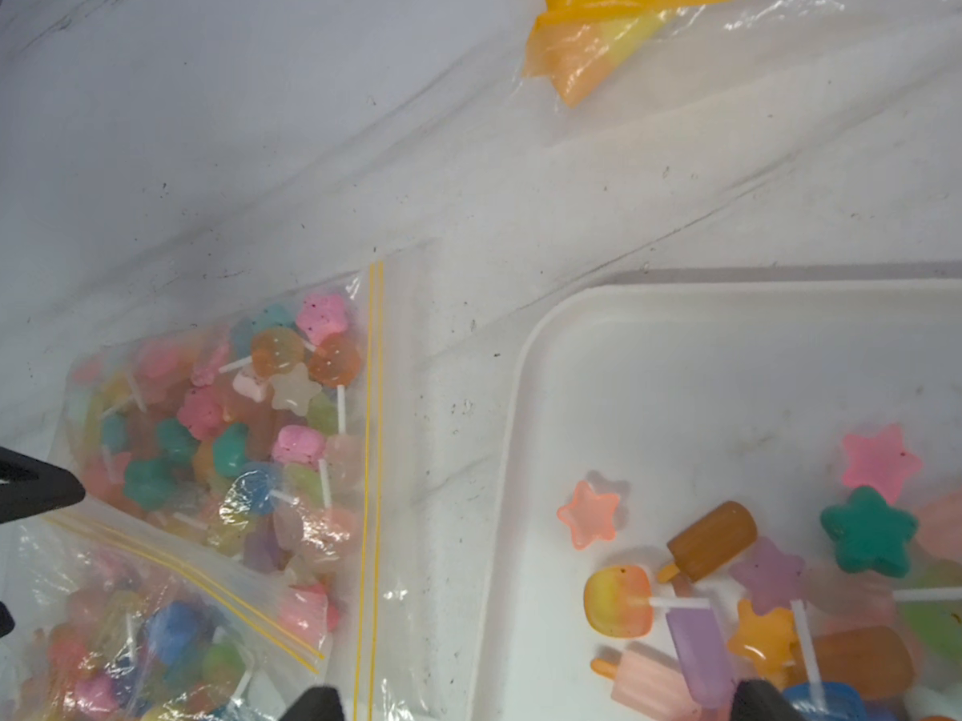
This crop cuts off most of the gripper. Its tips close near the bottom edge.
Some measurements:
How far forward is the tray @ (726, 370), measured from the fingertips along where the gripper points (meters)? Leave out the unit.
0.110
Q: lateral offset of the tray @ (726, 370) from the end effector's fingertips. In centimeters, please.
right by 6.7
